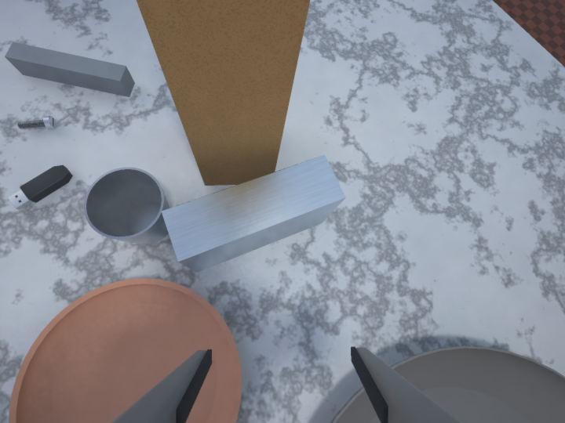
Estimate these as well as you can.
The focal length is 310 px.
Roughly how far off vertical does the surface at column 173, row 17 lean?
0 deg

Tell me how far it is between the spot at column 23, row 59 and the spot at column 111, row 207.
16.5 cm

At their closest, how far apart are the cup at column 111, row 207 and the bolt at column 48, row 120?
10.2 cm

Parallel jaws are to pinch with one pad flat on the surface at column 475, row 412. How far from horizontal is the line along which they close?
90 deg

